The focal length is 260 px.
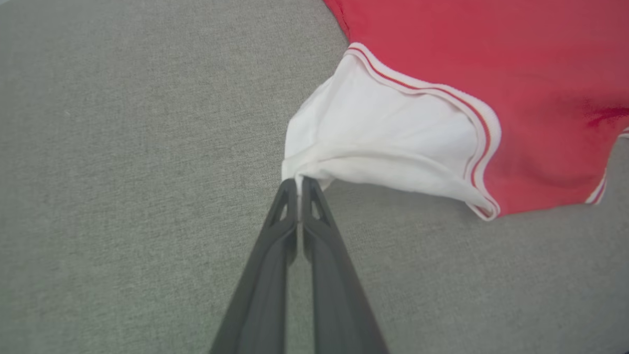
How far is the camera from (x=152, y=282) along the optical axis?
0.141 m

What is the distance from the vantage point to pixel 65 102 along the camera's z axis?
18.6 cm

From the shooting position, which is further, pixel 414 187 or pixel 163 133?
pixel 163 133

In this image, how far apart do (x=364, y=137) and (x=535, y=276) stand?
0.133 m

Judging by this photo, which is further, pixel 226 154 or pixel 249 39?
pixel 249 39

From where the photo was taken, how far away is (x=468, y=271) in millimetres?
150

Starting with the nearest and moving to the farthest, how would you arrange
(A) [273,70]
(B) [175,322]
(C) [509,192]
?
(B) [175,322]
(C) [509,192]
(A) [273,70]

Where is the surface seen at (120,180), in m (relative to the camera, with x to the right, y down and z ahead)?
(-0.124, 0.002, 0.160)

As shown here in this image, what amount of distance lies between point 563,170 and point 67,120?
0.353m

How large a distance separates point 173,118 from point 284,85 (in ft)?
0.271

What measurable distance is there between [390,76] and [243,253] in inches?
6.02

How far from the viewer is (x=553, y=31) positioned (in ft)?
0.726

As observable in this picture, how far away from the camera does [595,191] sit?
0.166 m

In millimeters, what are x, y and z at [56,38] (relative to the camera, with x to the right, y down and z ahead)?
(-247, -132, 223)

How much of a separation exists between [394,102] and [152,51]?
20.0 centimetres

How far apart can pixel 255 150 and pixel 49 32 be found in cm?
26.3

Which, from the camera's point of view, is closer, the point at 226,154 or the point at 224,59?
the point at 226,154

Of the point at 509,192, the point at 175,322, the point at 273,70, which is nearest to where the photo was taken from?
the point at 175,322

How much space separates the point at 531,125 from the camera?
18.2cm

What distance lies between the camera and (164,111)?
179 mm

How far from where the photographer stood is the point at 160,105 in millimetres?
181

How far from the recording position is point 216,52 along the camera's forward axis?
0.202 meters

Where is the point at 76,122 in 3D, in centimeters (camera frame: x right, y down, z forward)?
(-17.4, -4.0, 17.8)
